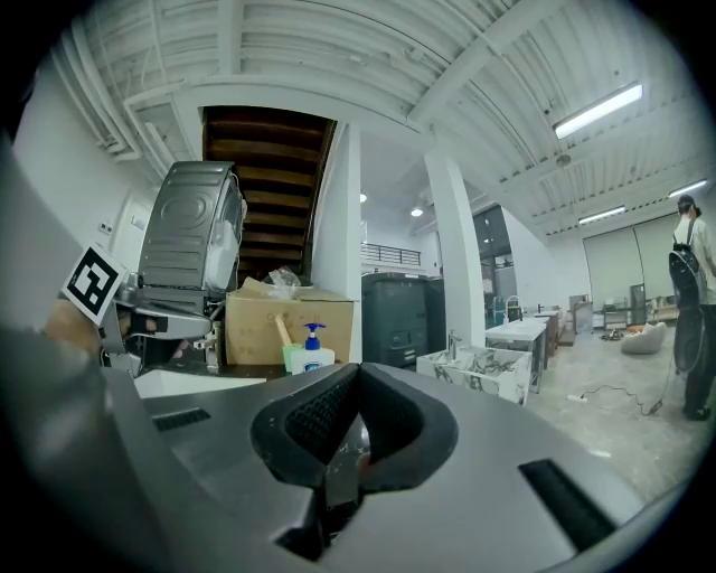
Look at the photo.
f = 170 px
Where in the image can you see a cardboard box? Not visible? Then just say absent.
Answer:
[252, 331]
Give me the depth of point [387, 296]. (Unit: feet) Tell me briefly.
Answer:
Point [387, 296] has a depth from the camera of 4.0 ft.
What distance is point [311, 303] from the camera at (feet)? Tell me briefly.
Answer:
Along the camera's viewing axis, point [311, 303] is 2.2 ft out.
